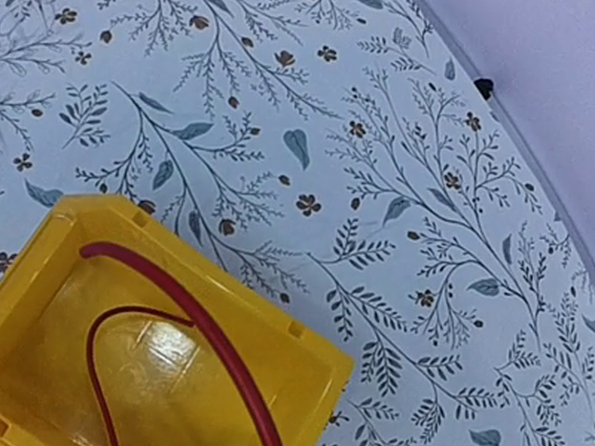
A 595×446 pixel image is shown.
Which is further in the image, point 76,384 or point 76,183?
point 76,183

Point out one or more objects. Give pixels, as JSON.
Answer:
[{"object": "red cable", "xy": [229, 354]}]

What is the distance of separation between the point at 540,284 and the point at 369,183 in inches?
6.97

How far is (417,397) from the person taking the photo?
325 mm

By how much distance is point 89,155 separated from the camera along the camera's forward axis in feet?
1.014

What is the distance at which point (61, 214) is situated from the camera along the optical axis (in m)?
0.247

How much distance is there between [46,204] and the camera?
0.946 ft

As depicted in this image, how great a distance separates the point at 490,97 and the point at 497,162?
0.092 m

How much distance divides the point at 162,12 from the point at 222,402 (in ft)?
0.960

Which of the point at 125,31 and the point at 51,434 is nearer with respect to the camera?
the point at 51,434

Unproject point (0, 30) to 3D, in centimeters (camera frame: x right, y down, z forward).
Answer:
(-22.1, -14.9, 31.8)

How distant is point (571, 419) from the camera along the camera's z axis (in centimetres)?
36.4

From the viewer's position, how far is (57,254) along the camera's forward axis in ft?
0.810

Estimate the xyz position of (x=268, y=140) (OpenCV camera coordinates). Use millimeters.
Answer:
(-20, -59, 357)

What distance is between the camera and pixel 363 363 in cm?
32.1

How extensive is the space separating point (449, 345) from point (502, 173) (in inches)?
6.75

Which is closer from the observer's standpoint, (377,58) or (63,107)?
(63,107)

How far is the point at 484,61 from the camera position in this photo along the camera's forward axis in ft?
1.583
